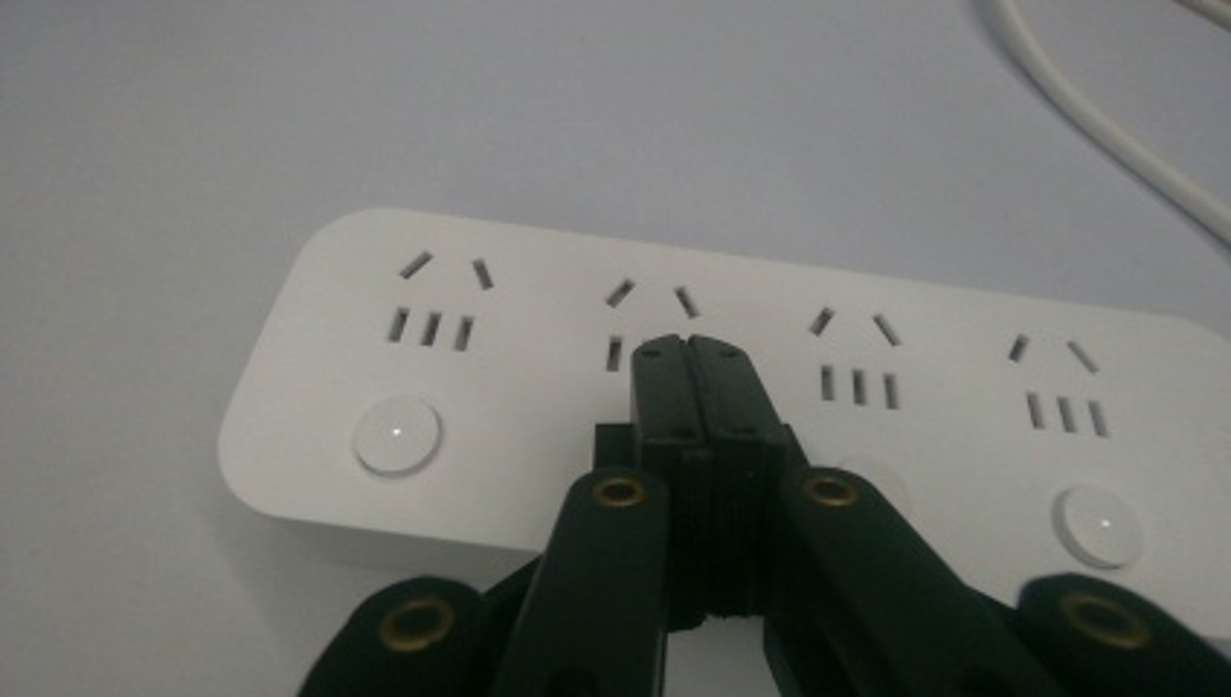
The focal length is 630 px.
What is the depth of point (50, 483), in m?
0.133
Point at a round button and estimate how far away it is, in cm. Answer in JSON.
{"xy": [399, 425], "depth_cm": 11.1}
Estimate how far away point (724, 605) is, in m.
0.080
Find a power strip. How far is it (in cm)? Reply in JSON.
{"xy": [1029, 413], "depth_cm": 12.5}
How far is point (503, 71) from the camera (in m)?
0.209
